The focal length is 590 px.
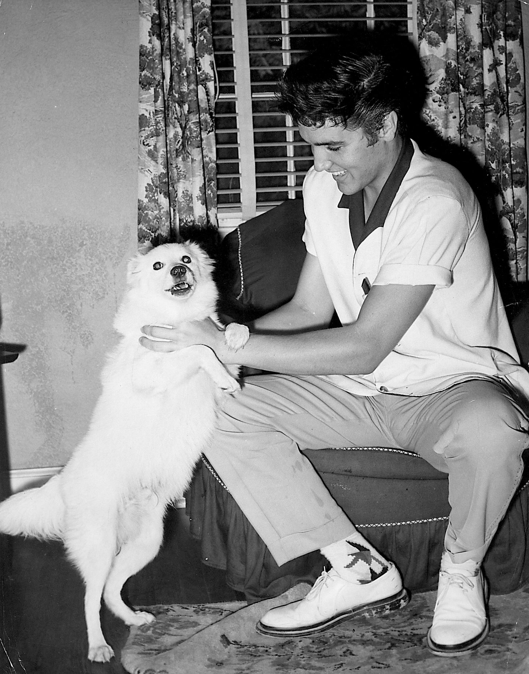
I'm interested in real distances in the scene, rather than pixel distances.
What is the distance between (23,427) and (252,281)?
1457 millimetres

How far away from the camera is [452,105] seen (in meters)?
3.01

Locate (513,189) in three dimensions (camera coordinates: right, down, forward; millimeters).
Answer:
(1323, -784, 3123)

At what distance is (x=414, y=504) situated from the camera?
1836mm

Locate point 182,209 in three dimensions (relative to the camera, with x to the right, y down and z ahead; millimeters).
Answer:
(-404, -630, 2889)

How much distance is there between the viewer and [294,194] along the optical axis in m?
3.30

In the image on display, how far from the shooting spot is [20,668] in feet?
4.87

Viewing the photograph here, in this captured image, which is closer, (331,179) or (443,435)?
(443,435)

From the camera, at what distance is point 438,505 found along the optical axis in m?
1.84

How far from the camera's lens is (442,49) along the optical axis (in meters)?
2.97

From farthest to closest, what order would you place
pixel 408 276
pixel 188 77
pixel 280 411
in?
pixel 188 77, pixel 280 411, pixel 408 276

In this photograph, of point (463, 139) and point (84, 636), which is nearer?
point (84, 636)

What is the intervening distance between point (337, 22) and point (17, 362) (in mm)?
2430

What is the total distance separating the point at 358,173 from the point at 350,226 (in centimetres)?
21

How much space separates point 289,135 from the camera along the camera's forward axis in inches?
128

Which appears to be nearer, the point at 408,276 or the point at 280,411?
the point at 408,276

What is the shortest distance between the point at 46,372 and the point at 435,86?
2449mm

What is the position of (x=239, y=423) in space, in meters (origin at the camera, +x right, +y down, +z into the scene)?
(-0.07, 0.25, 1.69)

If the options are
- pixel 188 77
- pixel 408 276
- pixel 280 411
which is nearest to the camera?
pixel 408 276

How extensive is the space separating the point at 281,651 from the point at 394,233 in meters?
1.14

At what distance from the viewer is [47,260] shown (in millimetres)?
2895

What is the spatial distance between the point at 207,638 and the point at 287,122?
259 centimetres

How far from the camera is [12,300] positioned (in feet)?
9.51
